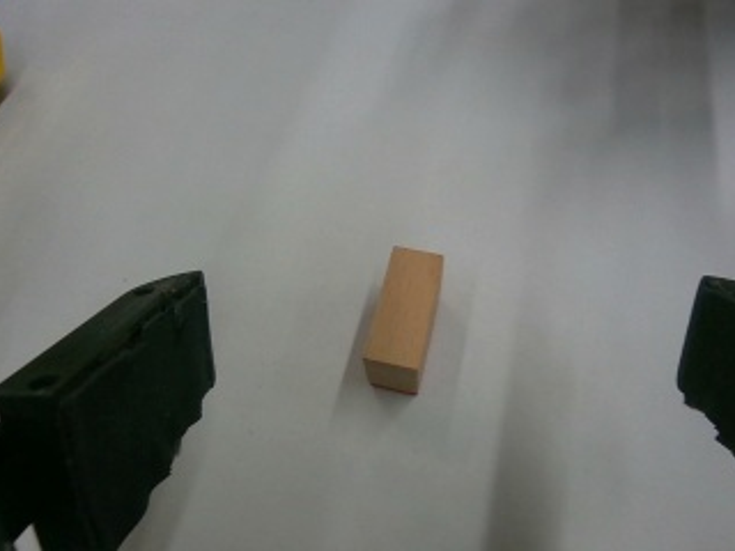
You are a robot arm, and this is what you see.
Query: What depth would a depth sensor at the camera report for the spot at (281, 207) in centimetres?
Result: 18.6
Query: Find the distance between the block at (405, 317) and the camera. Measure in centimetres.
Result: 13.4
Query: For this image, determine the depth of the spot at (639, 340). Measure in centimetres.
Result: 15.0
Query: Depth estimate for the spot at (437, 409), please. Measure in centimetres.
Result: 14.5
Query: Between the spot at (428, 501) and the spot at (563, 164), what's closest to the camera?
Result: spot at (428, 501)
